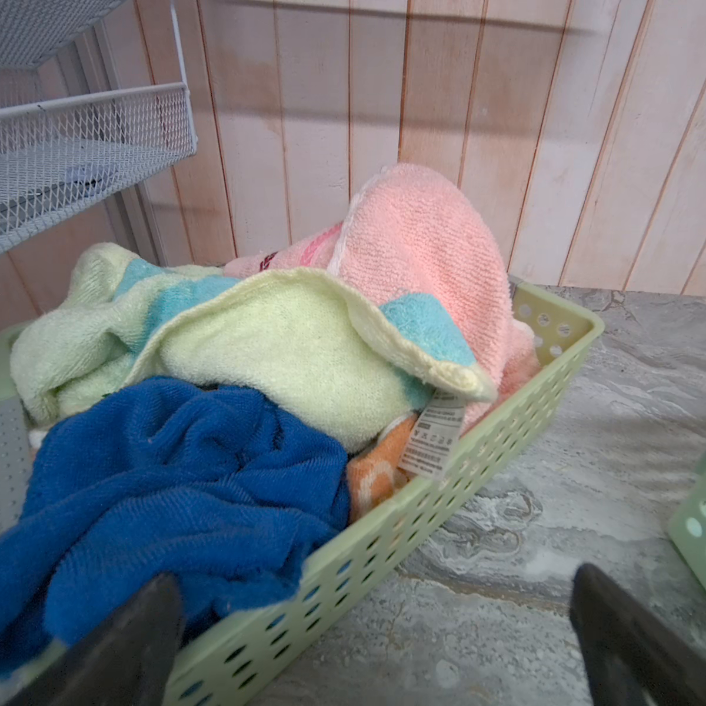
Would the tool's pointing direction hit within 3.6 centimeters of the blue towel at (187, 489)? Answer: no
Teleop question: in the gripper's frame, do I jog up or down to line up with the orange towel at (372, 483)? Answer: down
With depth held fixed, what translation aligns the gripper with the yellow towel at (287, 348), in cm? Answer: left by 3.6 centimeters / up by 1.6 centimeters
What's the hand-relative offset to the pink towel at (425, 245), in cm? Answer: right by 2.9 centimeters / up by 4.6 centimeters / forward by 15.1 centimeters
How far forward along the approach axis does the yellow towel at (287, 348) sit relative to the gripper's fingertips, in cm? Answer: 9.4 centimeters
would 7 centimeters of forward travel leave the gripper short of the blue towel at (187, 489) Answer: no
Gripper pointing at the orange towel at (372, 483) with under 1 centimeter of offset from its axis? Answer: no
